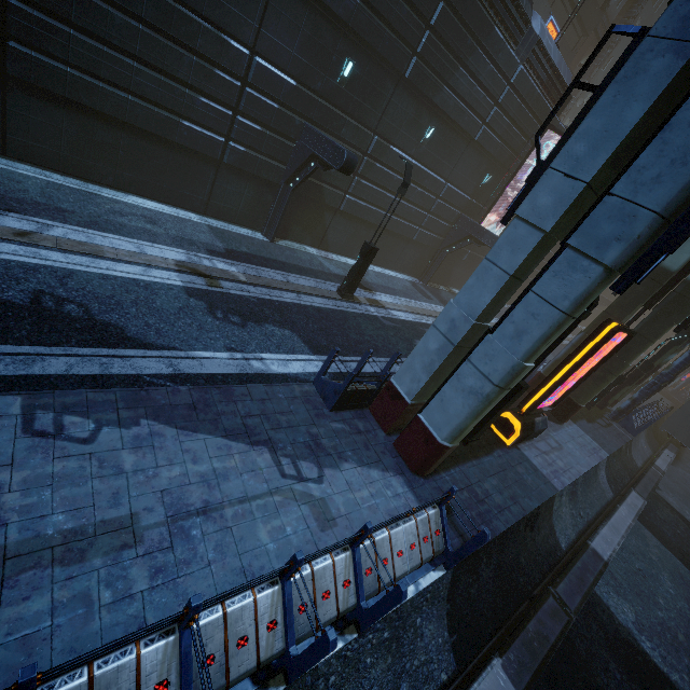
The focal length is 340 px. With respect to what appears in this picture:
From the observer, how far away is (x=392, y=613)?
5.58m

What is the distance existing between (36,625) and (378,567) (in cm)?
418

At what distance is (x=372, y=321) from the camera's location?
46.7 ft

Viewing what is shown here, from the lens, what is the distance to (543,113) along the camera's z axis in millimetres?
19719

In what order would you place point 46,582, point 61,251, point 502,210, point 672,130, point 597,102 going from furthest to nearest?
point 502,210, point 61,251, point 597,102, point 672,130, point 46,582

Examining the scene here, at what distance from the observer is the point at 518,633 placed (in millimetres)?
6633

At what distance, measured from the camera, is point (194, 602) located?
331cm

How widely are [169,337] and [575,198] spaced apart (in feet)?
27.8

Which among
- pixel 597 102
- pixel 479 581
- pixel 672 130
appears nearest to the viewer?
pixel 672 130

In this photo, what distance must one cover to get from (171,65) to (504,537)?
16.5 m

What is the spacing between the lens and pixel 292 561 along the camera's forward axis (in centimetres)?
415

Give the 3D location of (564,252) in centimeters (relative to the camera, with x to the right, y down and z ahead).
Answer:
(380, -160, 598)

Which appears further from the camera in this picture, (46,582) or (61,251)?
(61,251)

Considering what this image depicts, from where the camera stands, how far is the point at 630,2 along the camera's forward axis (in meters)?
34.2

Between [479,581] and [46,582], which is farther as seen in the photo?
[479,581]

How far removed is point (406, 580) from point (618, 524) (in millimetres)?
10338

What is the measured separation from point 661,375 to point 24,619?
25.0 metres

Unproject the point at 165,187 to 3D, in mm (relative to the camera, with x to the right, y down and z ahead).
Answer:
(-6825, -6005, 13117)

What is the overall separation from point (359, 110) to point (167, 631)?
1733 cm

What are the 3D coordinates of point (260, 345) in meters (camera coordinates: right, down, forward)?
(-2.27, 0.01, 9.26)

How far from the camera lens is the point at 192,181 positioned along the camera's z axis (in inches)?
529

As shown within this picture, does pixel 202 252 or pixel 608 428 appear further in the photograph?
pixel 608 428

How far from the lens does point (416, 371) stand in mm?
8102
